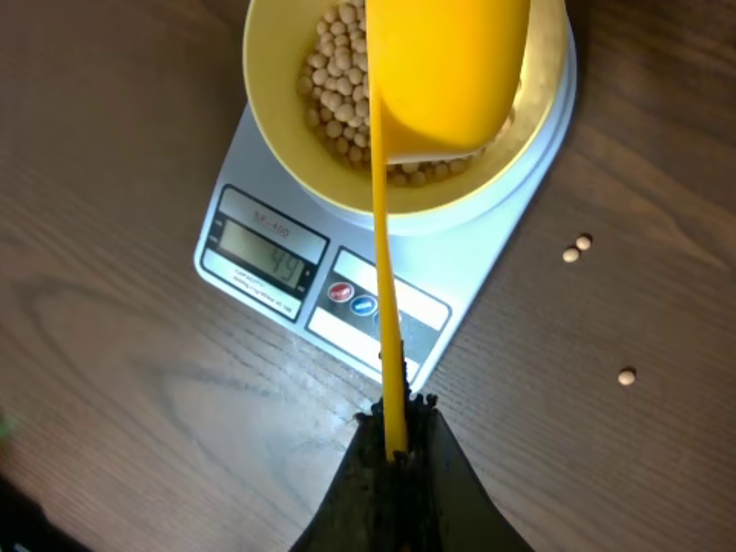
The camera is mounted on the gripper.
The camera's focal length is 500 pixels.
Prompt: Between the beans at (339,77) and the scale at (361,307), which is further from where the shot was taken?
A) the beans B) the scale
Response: B

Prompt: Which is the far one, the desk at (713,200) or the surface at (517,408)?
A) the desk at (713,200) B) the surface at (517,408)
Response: B

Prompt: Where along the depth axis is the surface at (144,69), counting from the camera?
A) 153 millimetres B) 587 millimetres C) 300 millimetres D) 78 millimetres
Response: C

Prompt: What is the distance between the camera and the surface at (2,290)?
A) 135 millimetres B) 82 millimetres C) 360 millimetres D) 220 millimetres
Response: C

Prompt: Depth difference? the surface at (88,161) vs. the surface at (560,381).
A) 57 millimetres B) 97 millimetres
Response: A

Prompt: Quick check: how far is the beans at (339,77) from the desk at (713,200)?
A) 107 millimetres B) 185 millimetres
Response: B

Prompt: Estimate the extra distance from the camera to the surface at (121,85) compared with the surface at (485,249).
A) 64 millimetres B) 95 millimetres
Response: A

